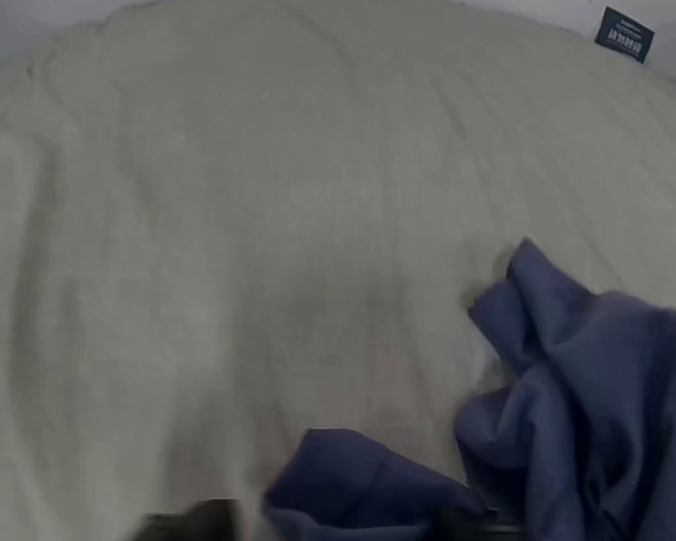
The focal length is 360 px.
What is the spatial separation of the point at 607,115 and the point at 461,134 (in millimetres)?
237

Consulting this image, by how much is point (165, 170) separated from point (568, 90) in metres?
0.411

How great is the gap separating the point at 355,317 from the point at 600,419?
97mm

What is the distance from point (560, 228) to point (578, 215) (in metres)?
0.025

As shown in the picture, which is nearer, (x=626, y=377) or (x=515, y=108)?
(x=626, y=377)

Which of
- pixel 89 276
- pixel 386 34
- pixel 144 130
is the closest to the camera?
pixel 89 276

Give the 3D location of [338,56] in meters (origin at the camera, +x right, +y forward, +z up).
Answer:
(0.001, 0.312, 0.207)

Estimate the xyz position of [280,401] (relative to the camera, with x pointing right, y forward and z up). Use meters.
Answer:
(-0.021, 0.123, -0.047)

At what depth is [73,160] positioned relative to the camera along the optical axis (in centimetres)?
21.4

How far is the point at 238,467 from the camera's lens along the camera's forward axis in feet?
0.352

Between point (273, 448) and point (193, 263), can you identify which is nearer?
point (273, 448)

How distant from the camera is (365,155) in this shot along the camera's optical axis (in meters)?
0.210

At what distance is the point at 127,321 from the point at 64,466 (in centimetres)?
6.8

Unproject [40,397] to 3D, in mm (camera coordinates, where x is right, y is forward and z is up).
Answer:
(-133, 116, -49)

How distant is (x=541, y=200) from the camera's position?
0.655 feet

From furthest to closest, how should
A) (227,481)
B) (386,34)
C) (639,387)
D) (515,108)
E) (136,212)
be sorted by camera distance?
(386,34), (515,108), (136,212), (227,481), (639,387)

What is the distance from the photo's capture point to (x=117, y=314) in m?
0.140

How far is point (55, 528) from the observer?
0.085 meters

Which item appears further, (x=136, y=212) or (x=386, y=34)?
(x=386, y=34)

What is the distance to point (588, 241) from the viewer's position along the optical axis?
183 mm

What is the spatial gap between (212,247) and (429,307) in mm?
102

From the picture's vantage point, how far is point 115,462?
104 millimetres

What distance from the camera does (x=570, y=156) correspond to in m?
0.236
